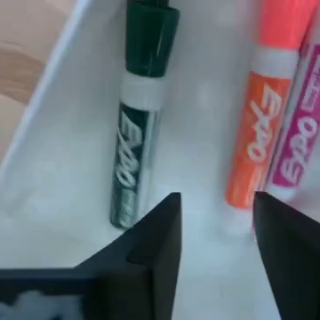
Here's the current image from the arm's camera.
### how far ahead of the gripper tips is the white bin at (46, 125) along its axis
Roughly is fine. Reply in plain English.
Close to 4 cm.

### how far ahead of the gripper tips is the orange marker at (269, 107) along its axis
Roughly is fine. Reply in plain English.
Close to 2 cm.

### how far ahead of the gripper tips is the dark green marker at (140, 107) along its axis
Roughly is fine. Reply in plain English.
Close to 2 cm.

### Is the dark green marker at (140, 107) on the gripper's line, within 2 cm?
No.

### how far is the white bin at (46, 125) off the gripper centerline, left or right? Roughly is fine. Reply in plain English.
It comes to 8 cm to the left.

